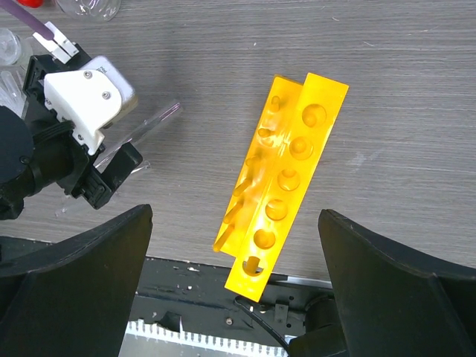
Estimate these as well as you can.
> For alignment with the yellow holed rack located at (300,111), what lateral step should the arm take?
A. right by 58 mm
B. left by 58 mm
A
> how much further forward from the gripper tips to the yellow holed rack
A. 136 mm
B. 601 mm
C. 65 mm
D. 286 mm
A
